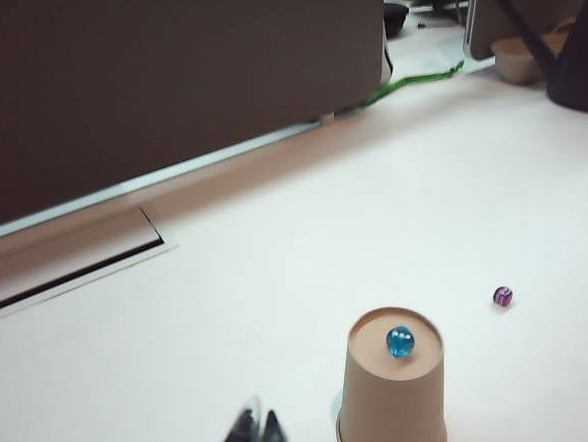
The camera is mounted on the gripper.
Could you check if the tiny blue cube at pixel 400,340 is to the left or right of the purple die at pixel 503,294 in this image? Left.
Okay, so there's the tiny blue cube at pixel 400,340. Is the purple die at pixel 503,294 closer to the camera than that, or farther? Farther.
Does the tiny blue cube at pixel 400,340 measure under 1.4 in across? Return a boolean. True
